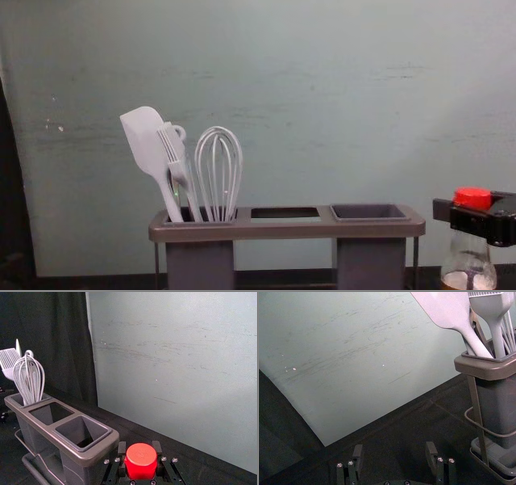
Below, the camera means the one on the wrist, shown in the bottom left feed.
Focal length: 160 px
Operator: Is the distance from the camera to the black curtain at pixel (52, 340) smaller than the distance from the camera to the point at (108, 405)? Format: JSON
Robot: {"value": true}
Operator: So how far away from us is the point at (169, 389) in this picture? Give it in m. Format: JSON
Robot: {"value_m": 0.73}
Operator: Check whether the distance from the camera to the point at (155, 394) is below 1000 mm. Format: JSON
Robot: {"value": true}
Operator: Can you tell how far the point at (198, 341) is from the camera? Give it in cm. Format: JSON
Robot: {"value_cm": 59}
